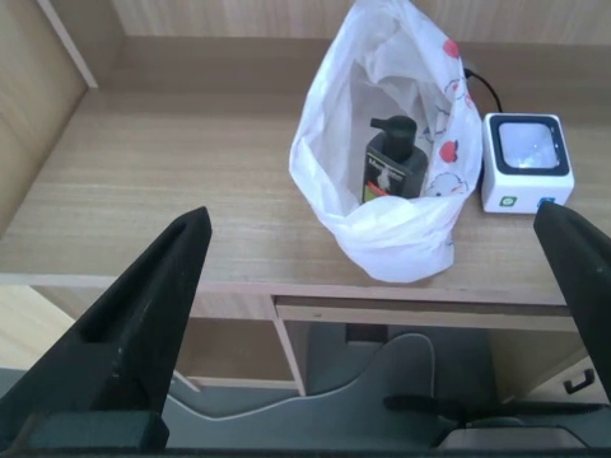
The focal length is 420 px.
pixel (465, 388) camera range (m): 1.035
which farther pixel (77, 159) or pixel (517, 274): pixel (77, 159)
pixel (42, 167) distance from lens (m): 0.579
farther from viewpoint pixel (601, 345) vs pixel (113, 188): pixel (113, 188)
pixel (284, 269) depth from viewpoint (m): 0.470
